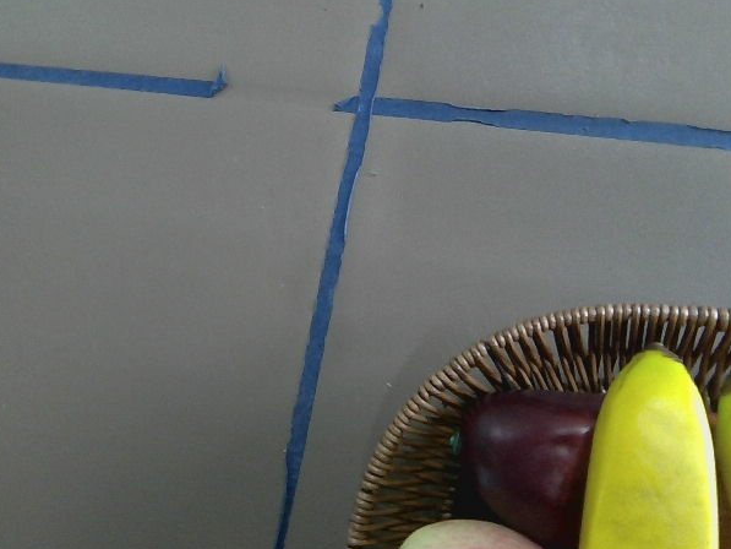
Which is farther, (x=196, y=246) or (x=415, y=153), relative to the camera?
(x=196, y=246)

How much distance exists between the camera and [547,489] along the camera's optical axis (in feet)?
0.689

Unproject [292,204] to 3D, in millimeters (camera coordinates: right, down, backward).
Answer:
(-41, -39, -313)

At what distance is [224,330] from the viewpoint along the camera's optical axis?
0.316 m

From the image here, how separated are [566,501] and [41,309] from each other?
311 mm

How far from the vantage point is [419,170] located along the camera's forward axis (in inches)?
11.72

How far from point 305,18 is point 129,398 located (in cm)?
24.0

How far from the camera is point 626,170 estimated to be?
27.3 cm

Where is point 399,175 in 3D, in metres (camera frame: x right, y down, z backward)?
(0.018, -0.052, -0.300)

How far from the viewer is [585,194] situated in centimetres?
27.7

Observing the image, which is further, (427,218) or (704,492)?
(427,218)

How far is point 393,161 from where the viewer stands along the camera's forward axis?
11.86 inches

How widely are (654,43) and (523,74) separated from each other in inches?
2.48

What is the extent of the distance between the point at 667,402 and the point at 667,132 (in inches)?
5.78

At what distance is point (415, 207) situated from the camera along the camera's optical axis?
0.296 metres

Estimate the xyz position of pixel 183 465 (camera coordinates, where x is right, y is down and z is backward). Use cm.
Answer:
(-10.1, 10.6, -31.5)

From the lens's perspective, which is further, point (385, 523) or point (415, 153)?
point (415, 153)

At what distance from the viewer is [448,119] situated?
29.6 cm

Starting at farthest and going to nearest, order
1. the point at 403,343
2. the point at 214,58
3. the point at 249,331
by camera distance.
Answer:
the point at 214,58 → the point at 249,331 → the point at 403,343

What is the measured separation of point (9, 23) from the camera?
1.224 feet

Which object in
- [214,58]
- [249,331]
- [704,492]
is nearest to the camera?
[704,492]

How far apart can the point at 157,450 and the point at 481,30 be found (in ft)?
0.952

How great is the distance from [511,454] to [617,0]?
0.227 m
